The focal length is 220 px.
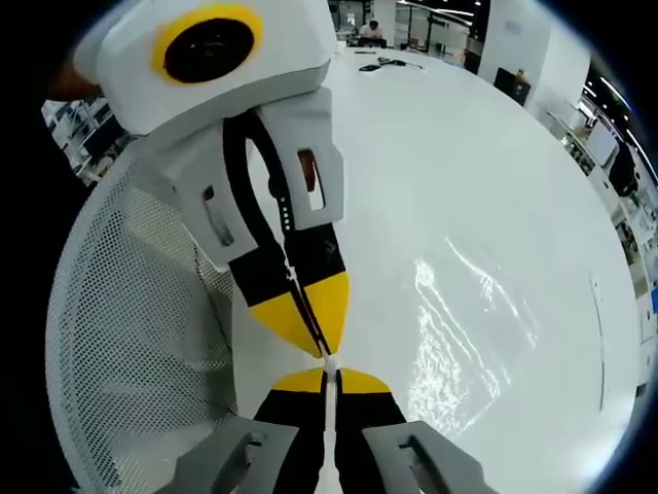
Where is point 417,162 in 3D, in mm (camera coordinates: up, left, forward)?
(149, -128, 272)

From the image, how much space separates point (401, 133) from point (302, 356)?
36.1cm

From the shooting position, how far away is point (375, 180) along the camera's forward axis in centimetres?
25.6

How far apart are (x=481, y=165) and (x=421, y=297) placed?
0.277m

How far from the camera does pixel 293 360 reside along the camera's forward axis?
0.567 ft

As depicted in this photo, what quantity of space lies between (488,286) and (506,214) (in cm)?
13.1

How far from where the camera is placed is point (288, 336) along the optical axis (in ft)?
0.332

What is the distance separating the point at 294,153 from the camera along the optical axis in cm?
7.2

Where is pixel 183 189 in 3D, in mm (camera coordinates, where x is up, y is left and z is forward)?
(29, 56, 66)

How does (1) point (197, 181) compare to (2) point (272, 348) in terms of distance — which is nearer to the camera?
(1) point (197, 181)

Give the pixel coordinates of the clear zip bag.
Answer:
(468, 314)

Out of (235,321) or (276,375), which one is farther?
(235,321)

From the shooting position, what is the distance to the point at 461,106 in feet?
1.267

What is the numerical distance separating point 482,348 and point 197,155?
25.6 centimetres

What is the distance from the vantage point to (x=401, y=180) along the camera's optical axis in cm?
25.5

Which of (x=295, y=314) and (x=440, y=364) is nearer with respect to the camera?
(x=295, y=314)

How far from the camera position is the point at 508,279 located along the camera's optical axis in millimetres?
191

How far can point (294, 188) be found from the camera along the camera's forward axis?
0.257ft

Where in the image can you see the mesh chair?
(134, 350)
